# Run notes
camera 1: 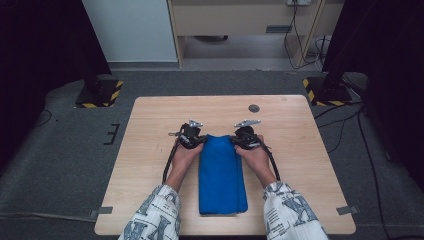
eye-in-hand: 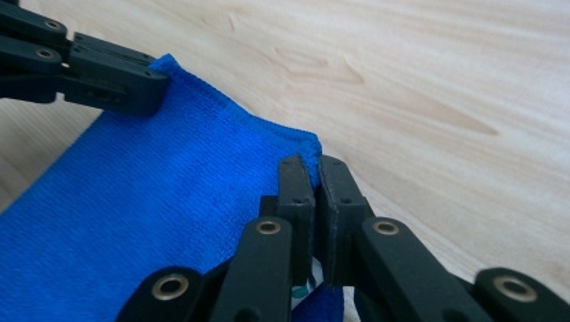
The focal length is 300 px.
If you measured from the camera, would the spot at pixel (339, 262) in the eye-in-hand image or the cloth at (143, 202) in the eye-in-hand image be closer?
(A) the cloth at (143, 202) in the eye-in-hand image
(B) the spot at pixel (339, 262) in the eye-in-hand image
B
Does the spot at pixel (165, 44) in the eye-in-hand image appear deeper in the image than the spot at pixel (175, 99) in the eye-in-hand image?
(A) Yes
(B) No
A
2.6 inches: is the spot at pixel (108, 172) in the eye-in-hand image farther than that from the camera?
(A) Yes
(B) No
A
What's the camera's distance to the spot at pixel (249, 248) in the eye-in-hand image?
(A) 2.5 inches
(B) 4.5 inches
A
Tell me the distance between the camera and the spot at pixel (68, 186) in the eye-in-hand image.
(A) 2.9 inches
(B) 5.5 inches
B
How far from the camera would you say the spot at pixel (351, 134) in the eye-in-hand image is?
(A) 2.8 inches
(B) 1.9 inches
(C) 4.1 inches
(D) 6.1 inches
D
